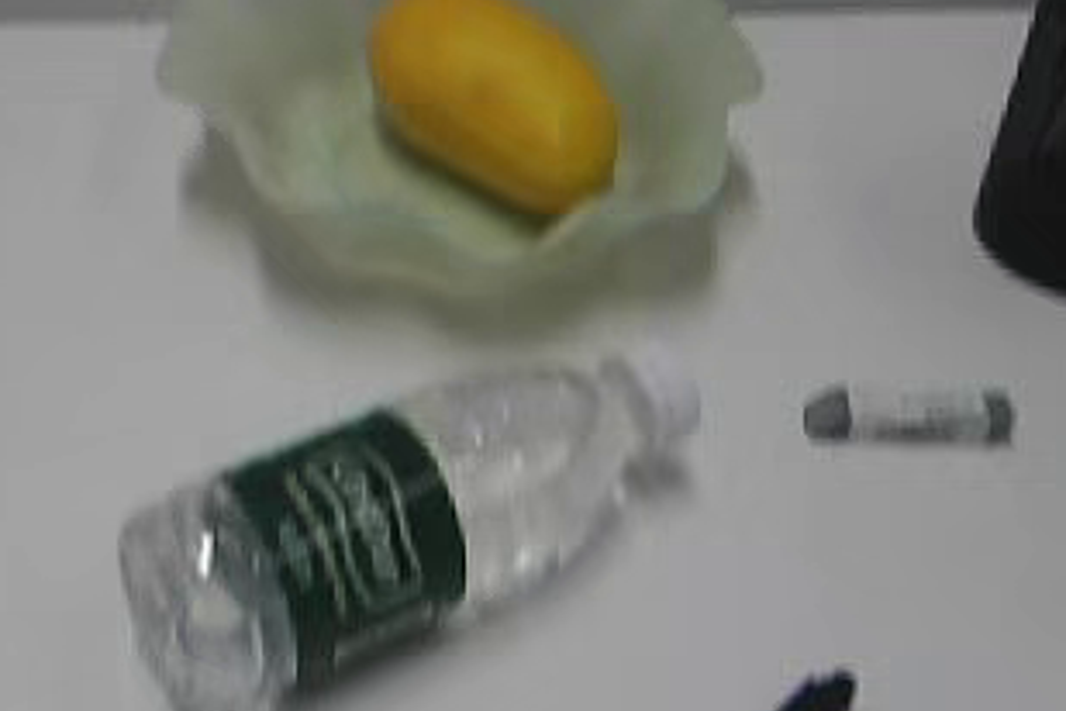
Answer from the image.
Q1. Can you tell whether the mango at (484, 84) is broader than 4 in? Write 1 for yes and 0 for no.
A1. 0

Q2. How far from the camera would you say the mango at (484, 84) is? Round it.
A2. 23 in.

